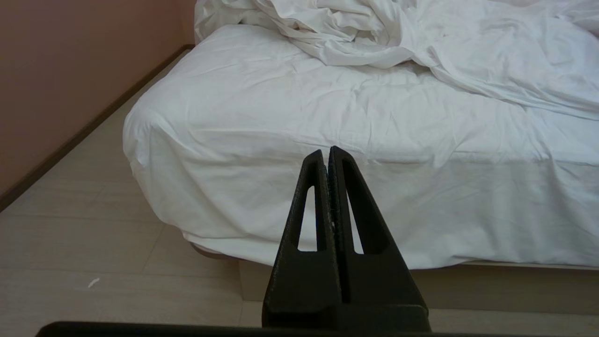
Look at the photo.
Question: Estimate depth: the surface at <186, 260>. I need it in m.
Answer: 0.894 meters, roughly.

Question: Estimate depth: the surface at <519, 149>. I need it in m.
Answer: 0.464 meters, roughly.

Question: Estimate depth: the surface at <209, 47>. I need it in m.
Answer: 0.718 meters, roughly.

Question: Estimate depth: the surface at <502, 141>. I need it in m.
Answer: 0.468 meters, roughly.

Question: Estimate depth: the surface at <391, 80>. I need it in m.
Answer: 0.587 meters, roughly.

Question: Estimate depth: the surface at <512, 257>. I need it in m.
Answer: 0.545 meters, roughly.

Question: Estimate how far from the lens the surface at <102, 105> is. I need it in m.
Answer: I'd estimate 1.502 meters.

